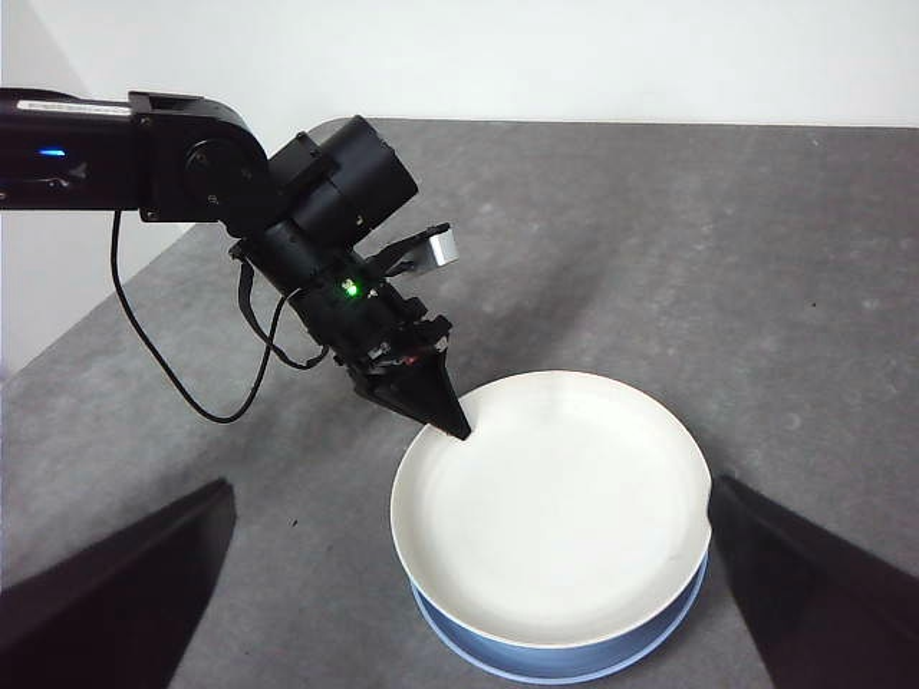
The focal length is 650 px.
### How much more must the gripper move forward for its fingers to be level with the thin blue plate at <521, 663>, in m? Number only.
0.177

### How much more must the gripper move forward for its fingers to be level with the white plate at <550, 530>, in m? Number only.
0.245

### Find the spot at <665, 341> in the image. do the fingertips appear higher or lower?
Lower

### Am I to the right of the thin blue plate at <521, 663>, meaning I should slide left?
No

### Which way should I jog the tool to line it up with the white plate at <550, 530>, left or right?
right

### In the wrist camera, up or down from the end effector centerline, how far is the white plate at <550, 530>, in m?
0.195 down

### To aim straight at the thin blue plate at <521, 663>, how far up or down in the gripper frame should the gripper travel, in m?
0.235 down

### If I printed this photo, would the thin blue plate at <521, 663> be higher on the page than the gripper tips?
No

